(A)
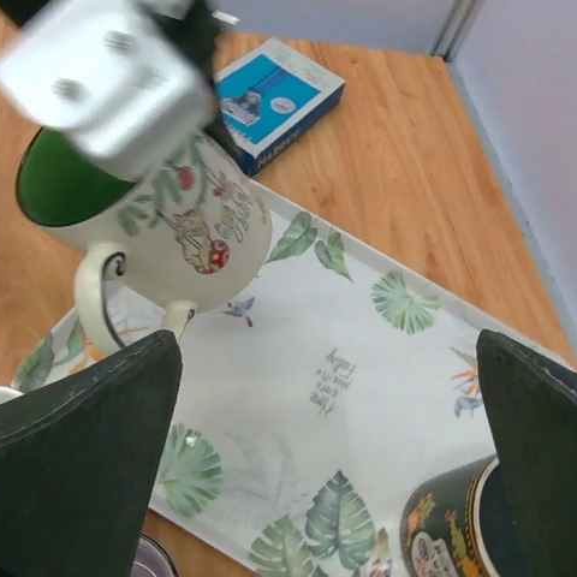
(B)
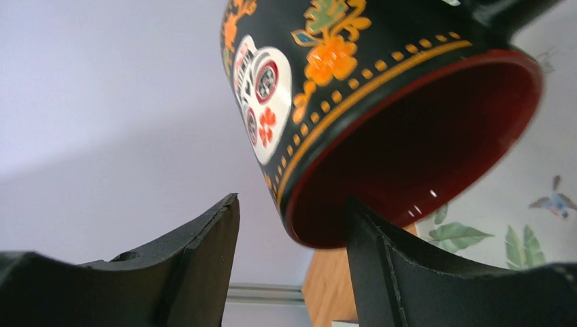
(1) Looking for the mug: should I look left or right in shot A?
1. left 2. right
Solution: 1
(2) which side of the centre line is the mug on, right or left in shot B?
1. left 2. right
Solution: 2
